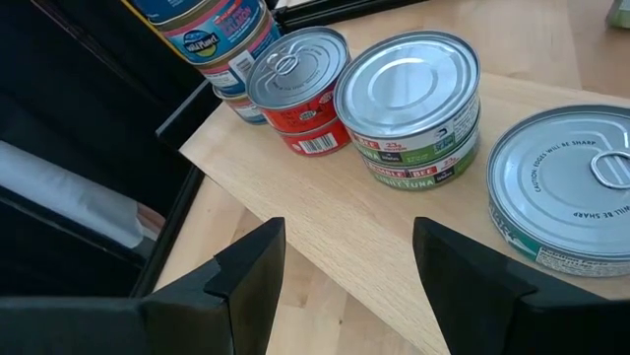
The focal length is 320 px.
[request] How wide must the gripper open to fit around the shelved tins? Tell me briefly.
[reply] Just about 9 cm.
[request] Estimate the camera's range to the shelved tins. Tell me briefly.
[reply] Estimated at 18 cm.
